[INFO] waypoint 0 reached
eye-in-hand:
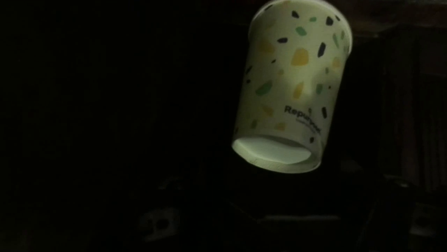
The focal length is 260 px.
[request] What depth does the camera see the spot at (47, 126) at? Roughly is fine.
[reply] Roughly 20cm.
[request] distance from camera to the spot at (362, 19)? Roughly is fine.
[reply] Roughly 20cm.
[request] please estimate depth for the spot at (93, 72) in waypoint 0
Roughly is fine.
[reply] Roughly 22cm.
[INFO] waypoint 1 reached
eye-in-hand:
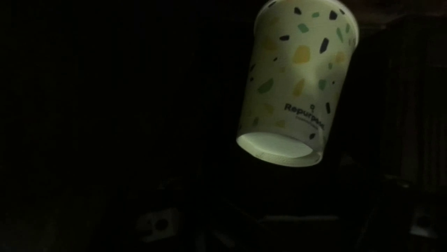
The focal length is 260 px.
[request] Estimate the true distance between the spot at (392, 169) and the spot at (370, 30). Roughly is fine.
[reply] Roughly 12cm.
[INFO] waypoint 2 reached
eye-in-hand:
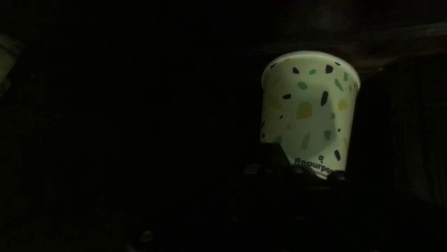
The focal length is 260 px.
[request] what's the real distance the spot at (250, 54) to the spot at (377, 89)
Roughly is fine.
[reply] Roughly 11cm.
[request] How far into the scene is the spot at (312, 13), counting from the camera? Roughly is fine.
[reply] Roughly 19cm.
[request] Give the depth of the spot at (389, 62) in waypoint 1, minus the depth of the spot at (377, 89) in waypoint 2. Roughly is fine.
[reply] -3cm.
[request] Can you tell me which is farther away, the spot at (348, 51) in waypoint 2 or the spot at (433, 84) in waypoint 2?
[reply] The spot at (348, 51) in waypoint 2.
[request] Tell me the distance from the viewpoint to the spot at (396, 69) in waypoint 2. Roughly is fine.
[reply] Roughly 20cm.
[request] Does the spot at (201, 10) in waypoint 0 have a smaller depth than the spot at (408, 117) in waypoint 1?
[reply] No.
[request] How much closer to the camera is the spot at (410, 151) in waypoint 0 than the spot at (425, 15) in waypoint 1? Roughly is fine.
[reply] 3cm.
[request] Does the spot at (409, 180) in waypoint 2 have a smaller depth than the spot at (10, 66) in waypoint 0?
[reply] Yes.
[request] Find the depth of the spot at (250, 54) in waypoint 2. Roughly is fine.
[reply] Roughly 24cm.
